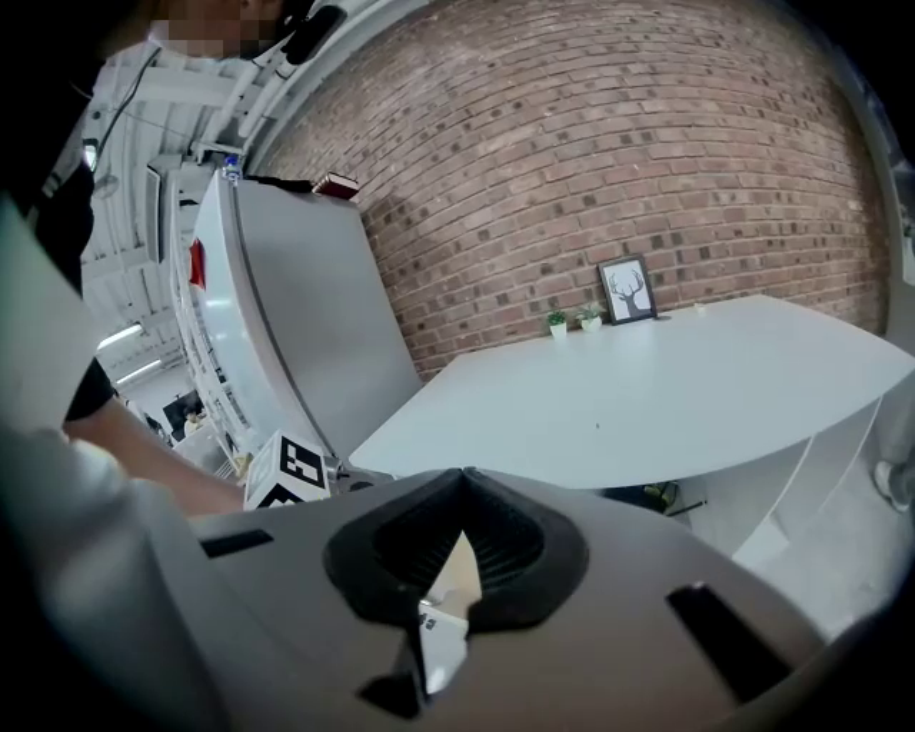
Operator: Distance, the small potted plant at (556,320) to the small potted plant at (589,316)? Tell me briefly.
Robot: The distance is about 0.10 metres.
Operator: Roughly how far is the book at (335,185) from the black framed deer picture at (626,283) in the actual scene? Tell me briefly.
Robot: It's about 1.03 metres.
